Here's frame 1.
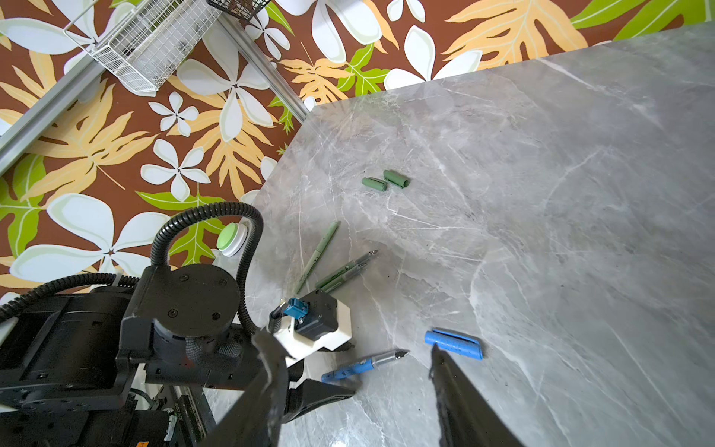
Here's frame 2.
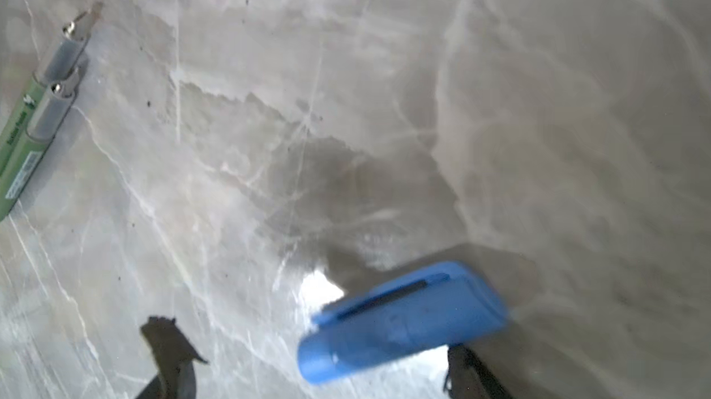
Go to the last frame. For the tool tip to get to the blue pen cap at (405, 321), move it 23 mm right, 11 mm up and 5 mm forward.
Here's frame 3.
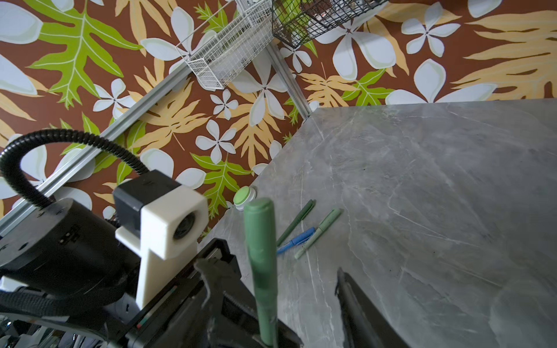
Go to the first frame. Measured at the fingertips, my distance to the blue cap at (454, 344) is 207 mm.
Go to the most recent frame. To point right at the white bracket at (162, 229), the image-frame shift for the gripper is up.
